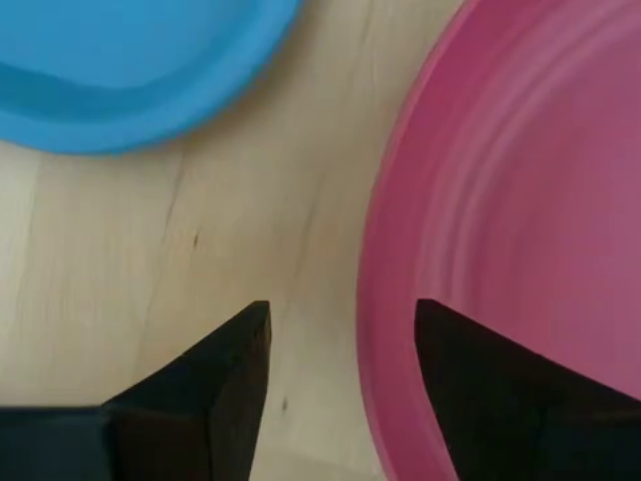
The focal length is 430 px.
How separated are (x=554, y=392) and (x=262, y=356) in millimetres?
55

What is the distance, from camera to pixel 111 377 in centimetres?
15.8

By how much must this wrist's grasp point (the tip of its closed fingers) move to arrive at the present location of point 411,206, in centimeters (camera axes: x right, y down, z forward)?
(2.5, -3.1, 2.9)

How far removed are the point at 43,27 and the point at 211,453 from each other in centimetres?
15.4

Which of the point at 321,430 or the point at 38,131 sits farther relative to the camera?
the point at 321,430

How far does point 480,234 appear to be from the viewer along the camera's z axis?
142 millimetres

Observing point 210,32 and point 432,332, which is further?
point 210,32

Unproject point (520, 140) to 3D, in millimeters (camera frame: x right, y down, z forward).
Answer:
(63, -31, 139)

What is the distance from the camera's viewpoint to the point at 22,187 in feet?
0.490

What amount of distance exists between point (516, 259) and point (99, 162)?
145 mm

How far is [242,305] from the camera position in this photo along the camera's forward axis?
0.155 meters

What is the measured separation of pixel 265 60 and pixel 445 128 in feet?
0.194

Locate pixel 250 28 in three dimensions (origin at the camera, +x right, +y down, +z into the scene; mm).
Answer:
(-21, -64, 130)

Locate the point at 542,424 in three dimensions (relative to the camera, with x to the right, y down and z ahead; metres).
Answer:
(0.029, 0.024, 0.057)

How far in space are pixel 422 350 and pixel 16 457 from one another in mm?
78

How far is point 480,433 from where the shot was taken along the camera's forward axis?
0.073m

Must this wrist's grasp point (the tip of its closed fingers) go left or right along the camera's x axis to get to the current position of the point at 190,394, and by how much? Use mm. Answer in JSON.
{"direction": "left", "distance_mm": 22}

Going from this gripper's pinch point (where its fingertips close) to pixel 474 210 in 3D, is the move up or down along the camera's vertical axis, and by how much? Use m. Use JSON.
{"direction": "up", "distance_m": 0.030}

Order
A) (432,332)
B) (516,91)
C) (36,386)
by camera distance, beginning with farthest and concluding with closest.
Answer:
(36,386) → (516,91) → (432,332)

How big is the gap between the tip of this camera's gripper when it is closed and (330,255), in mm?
45

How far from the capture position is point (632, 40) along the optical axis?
0.446 ft

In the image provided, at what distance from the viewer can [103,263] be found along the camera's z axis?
0.505ft

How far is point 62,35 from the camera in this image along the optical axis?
14.3 cm

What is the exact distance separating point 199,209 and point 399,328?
0.079 meters

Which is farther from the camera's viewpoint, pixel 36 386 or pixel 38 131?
pixel 36 386

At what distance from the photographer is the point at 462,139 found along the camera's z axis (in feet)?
0.448

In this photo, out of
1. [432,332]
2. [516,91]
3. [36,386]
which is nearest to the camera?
[432,332]
